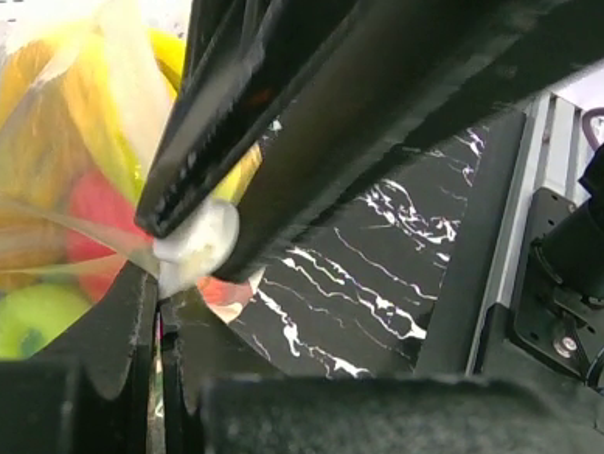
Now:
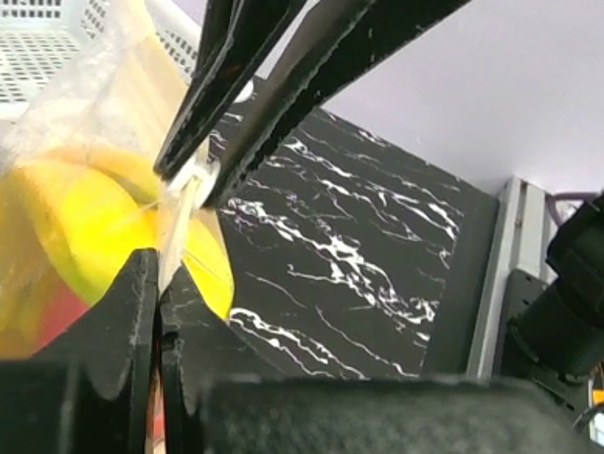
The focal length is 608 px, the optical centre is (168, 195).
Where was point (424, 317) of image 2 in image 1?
[445, 237]
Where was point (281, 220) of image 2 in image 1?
hidden
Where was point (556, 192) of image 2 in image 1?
[590, 106]
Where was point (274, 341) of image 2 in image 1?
[289, 260]
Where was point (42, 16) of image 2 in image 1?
out of view
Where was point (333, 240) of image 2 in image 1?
hidden
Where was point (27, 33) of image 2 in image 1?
out of view
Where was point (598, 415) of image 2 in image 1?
on the gripper
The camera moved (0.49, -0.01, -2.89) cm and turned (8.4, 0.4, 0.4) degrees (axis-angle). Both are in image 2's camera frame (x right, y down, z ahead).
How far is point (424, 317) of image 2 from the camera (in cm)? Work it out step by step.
In image 1: (445, 237)
Lens distortion: small
Without the rotation = (445, 237) rotated by (-8.4, -0.4, -0.4) degrees = (446, 326)
Shift in x = 446 - 424 = 22 px
Pixels from centre = 446 - 168 = 278 px
Depth = (focal length * move right - pixels from centre * move ahead) / shift = (608 * 0.49 - 278 * (-2.89)) / 22 = (297.92 - (-803.42)) / 22 = 1101.34 / 22 = 50.1 cm
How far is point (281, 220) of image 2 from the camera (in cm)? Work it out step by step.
In image 1: hidden, so can't triangulate
Depth by eye: about 55.5 cm
